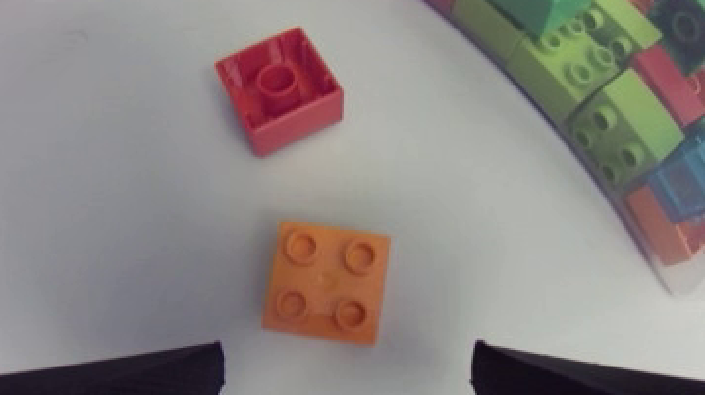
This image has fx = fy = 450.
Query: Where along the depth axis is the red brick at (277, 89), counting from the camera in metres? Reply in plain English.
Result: 0.144 m.
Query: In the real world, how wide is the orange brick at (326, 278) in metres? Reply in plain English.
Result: I'd say 0.031 m.
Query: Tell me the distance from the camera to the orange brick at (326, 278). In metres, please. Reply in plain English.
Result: Roughly 0.121 m.
